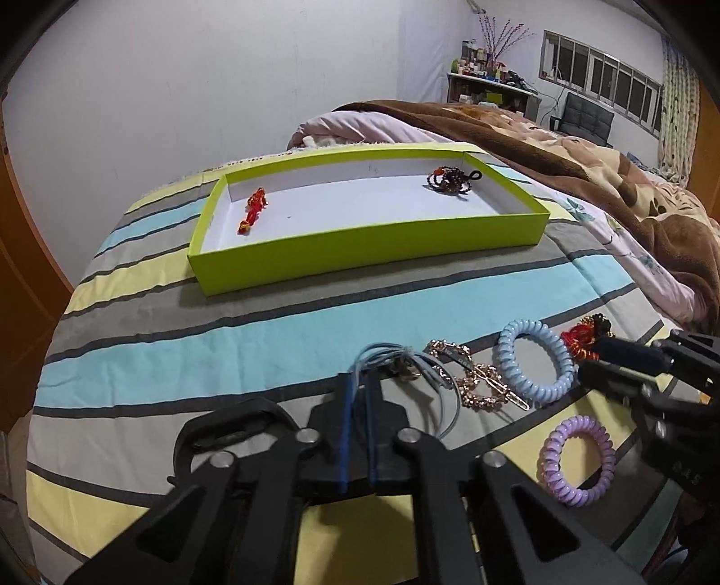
camera proximity the spot at (143, 223) vs the spot at (416, 80) = the spot at (143, 223)
spatial distance the spot at (413, 247) to the spot at (348, 350) = 8.2 centimetres
distance from camera to the spot at (370, 169) = 27.2 centimetres
